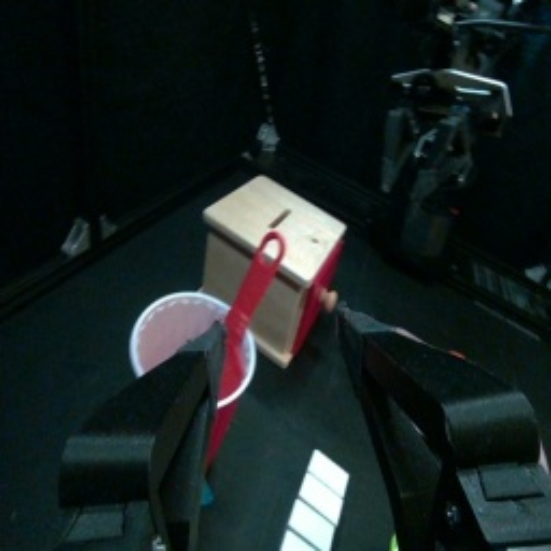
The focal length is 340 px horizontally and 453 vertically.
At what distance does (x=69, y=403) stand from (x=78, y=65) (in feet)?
0.975

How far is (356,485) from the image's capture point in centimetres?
37.3

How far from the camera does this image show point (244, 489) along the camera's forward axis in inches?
13.48

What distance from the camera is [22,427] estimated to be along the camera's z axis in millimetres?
332

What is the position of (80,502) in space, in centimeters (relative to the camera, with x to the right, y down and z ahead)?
(-4.0, 3.5, 6.8)

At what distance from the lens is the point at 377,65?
2.718 ft

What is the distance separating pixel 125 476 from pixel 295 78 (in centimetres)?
96.1

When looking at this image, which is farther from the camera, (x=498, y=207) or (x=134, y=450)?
(x=498, y=207)

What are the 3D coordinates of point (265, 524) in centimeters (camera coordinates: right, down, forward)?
(-1.1, 18.0, 32.6)

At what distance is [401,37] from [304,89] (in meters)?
0.258

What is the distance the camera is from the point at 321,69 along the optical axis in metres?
0.885

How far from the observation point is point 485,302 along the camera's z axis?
687mm

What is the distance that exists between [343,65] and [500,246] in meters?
0.539

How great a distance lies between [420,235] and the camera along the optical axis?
25.72 inches

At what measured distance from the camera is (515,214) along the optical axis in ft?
2.724

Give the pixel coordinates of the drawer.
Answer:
(276, 255)

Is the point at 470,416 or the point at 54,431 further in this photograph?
the point at 54,431
